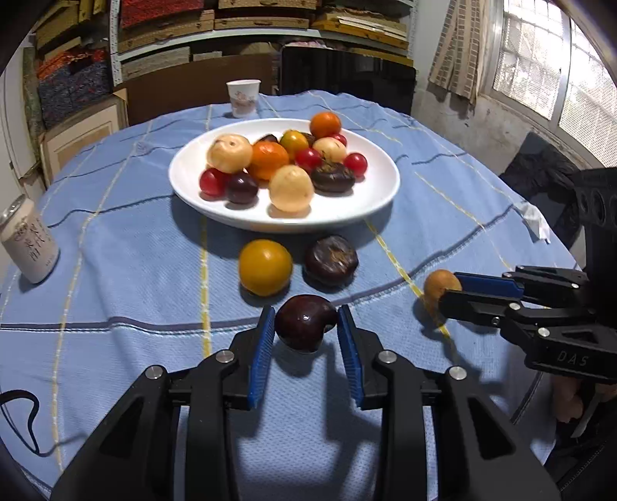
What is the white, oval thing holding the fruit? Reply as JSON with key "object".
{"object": "bowl"}
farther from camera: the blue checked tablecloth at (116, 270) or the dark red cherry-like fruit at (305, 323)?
the blue checked tablecloth
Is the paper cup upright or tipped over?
Upright
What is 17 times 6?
17 times 6 is 102.
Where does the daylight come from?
Daylight comes in through the window at the upper right.
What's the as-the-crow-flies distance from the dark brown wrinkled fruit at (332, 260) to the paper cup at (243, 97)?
43.8cm
